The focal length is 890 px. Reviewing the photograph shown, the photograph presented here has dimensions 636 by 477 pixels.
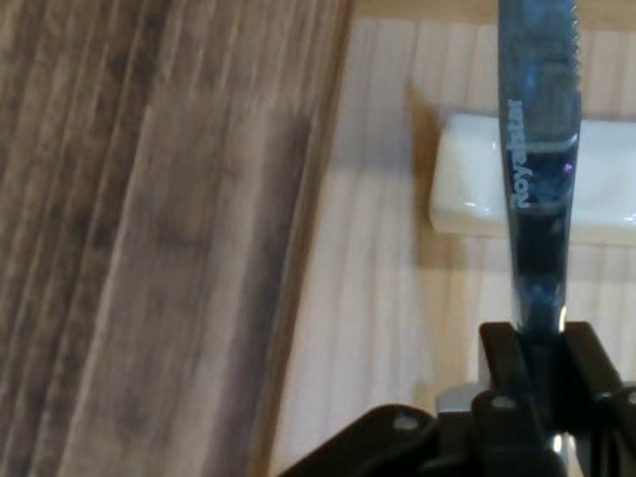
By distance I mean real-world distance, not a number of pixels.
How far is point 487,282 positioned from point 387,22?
11.8 centimetres

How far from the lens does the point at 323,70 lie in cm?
24.9

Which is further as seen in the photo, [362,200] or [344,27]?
[362,200]

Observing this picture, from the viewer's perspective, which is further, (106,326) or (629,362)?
(629,362)

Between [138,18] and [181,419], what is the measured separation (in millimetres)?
118

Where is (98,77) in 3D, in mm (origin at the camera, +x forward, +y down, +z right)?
(264, -47, -63)

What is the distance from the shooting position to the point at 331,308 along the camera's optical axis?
13.50 inches

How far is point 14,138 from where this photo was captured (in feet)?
0.870

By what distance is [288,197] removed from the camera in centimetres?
24.0

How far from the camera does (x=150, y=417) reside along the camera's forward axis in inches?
9.20

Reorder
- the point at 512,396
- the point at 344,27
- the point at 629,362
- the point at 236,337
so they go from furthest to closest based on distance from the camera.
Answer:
the point at 629,362 → the point at 344,27 → the point at 236,337 → the point at 512,396

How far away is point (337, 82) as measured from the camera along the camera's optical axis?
25.9cm

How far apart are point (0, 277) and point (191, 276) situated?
5.5 centimetres

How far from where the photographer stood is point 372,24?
1.220ft

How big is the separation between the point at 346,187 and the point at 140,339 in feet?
0.450

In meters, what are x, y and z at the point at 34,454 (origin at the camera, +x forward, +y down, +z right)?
(0.239, 0.055, -0.072)

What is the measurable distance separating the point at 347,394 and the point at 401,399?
2.0cm

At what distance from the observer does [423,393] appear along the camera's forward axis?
0.327 metres

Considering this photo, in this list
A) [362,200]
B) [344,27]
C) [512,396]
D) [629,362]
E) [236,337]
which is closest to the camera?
[512,396]

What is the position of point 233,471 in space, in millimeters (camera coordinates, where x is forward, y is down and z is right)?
(225, 58, -21)

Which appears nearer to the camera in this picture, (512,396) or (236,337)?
(512,396)

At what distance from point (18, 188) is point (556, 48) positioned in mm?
169

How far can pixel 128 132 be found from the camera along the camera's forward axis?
0.257 m
